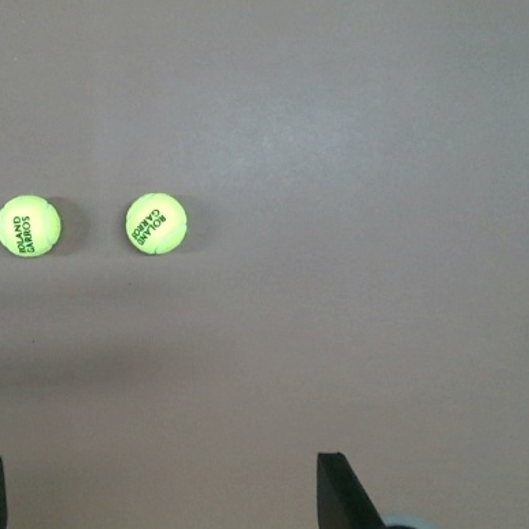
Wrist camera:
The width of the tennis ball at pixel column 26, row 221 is 6.5 centimetres.
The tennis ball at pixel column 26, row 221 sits 56.4 centimetres from the camera.
